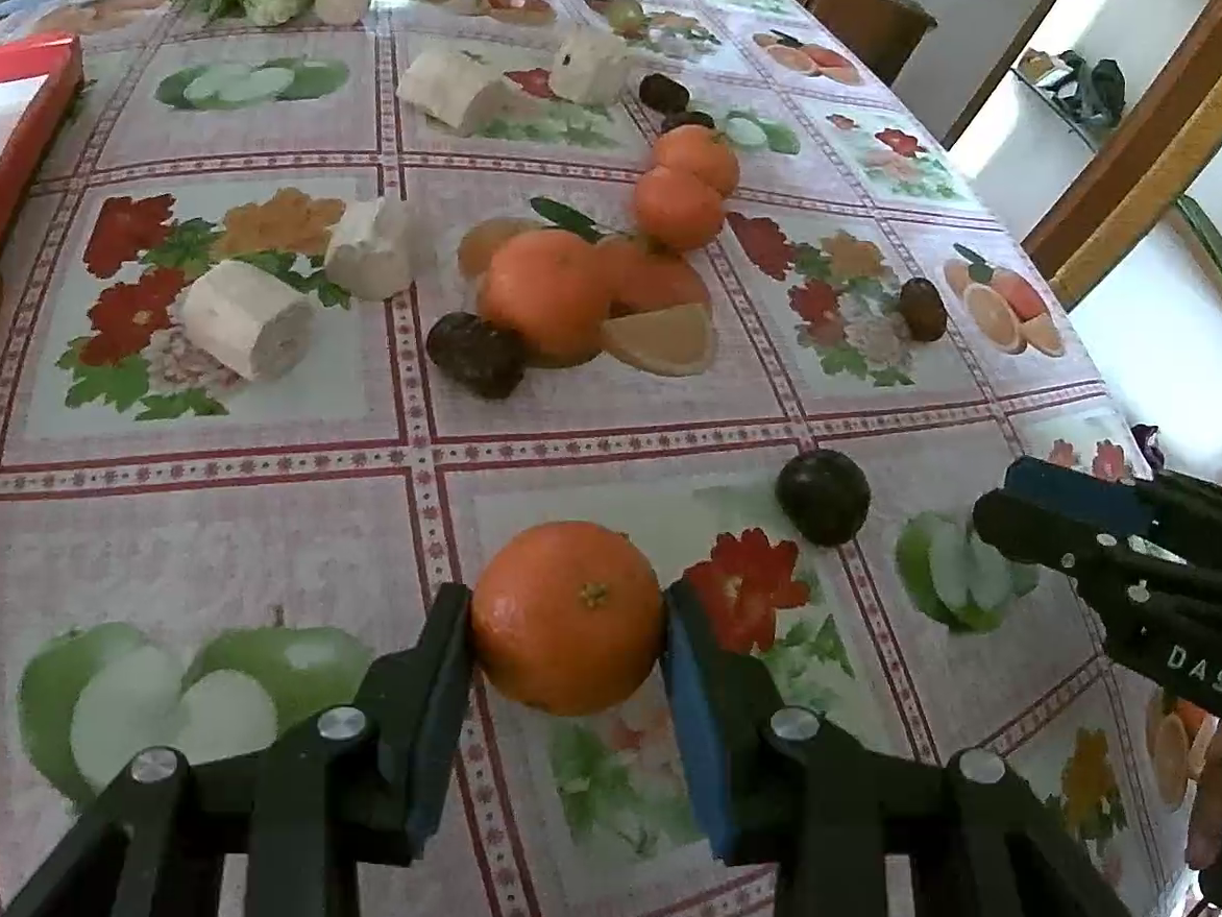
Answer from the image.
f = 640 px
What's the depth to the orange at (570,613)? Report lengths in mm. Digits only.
102
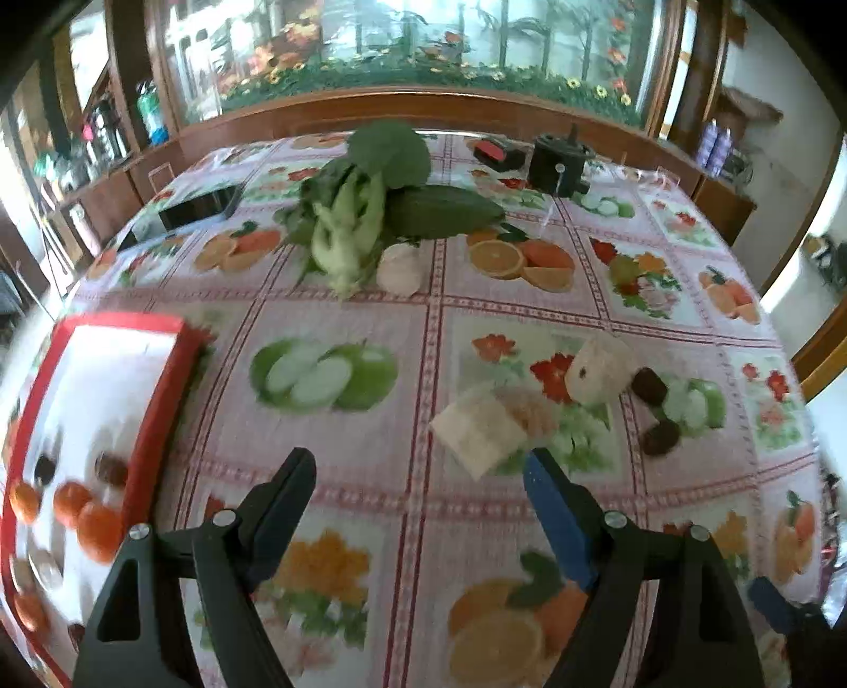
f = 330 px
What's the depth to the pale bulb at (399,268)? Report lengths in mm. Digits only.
188
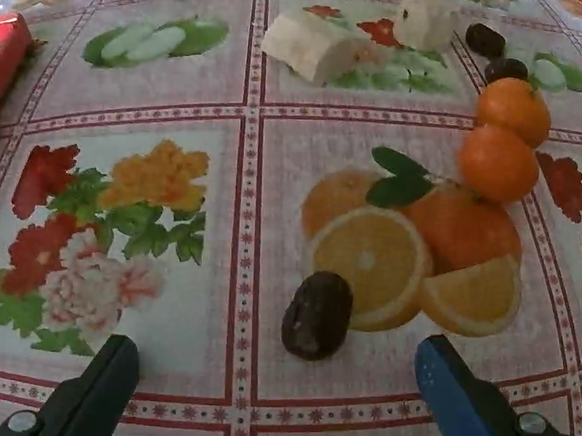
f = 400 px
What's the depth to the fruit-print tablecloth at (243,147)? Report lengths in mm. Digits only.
160
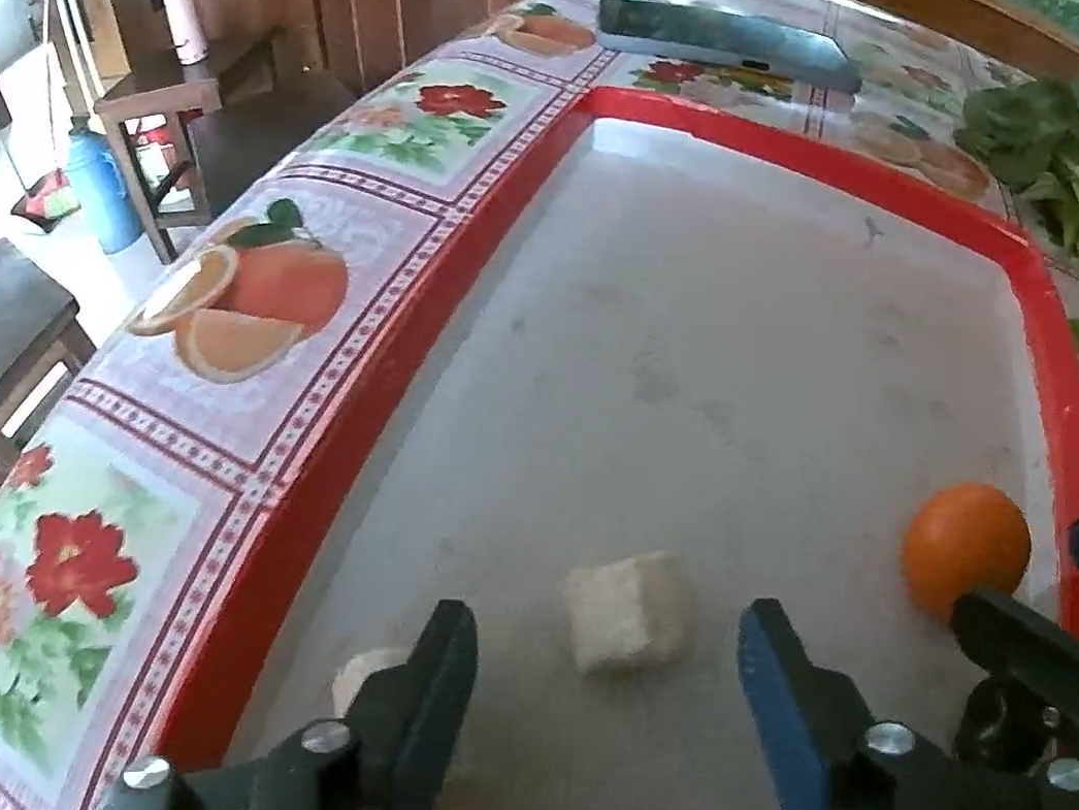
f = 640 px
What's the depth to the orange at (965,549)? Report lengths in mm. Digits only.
138
